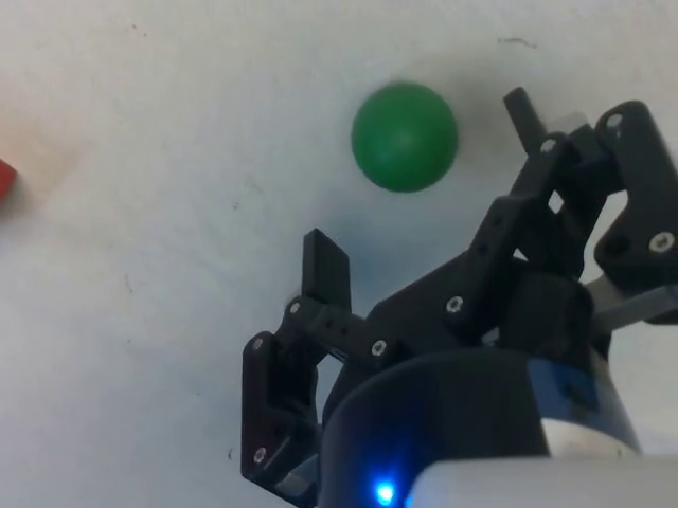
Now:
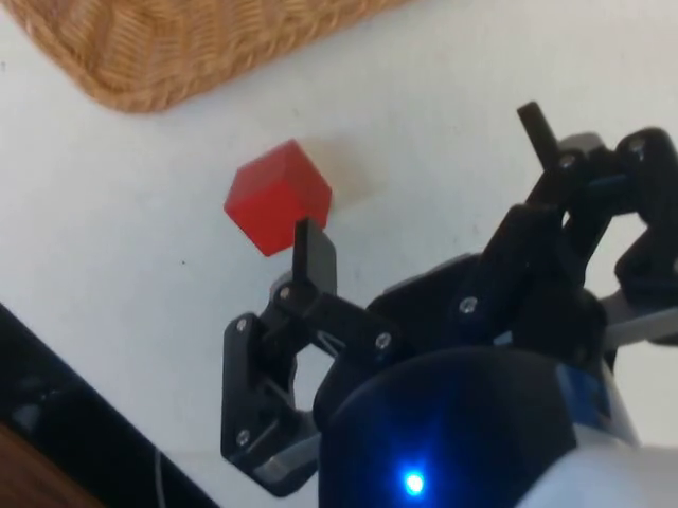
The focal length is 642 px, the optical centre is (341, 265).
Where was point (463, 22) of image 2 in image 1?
out of view
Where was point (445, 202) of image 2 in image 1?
[189, 153]
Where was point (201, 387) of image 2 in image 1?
[31, 463]
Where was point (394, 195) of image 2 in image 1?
[110, 158]
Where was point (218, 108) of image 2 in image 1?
out of view
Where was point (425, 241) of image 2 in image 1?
[195, 218]
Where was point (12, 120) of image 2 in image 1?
out of view
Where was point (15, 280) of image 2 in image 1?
out of view
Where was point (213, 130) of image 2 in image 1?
out of view
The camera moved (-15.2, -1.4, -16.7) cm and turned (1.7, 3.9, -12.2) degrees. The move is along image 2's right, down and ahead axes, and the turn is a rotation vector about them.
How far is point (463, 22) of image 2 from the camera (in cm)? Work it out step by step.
In image 1: out of view, so can't triangulate
Estimated depth ≈ 37.5 cm
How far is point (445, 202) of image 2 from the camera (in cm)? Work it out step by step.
In image 1: (189, 153)
Lens distortion: small
Without the rotation = (189, 153) rotated by (-1.7, -3.9, 12.2) degrees = (169, 136)
Disparity in x = 169 - 445 = -276 px
Pixels from centre = 169 - 341 = -172 px
Depth = (focal length * move right - pixels from centre * move ahead) / disparity = (642 * (-15.2) - (-172) * (-16.7)) / (-276) = (-9758.4 - 2872.4) / (-276) = -12630.8 / (-276) = 45.8 cm
